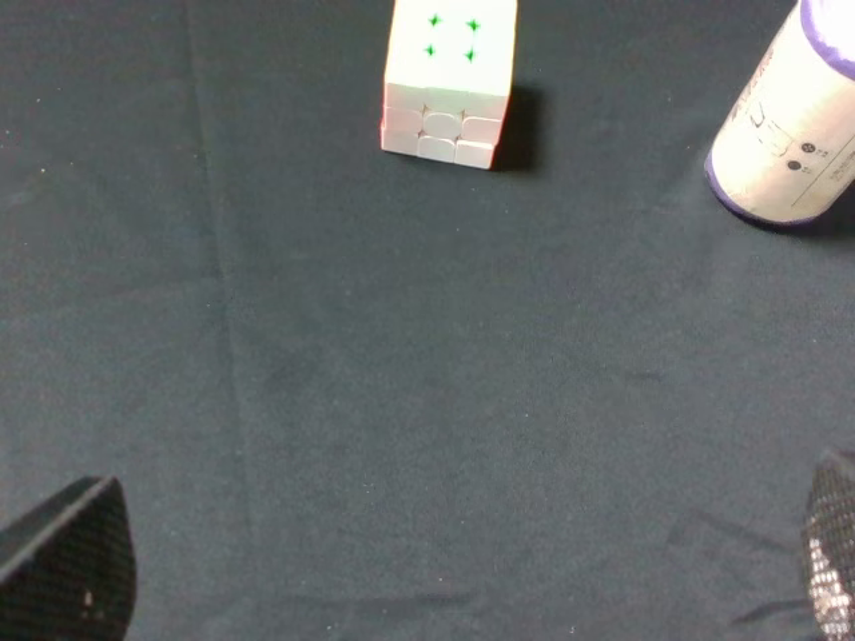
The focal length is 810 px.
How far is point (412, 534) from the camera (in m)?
0.325
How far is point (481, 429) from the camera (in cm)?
34.5
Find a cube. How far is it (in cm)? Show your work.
Position in the image: (449, 63)
Edges: (384, 75), (511, 85)
Size in the image = sqrt((511 - 384)**2 + (85 - 75)**2) = 127 px
True size ~ 5.5 cm
Distance from the camera = focal length * true size / size in the image = 810 * 5.5 / 127 = 35.1 cm
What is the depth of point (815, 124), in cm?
33.2
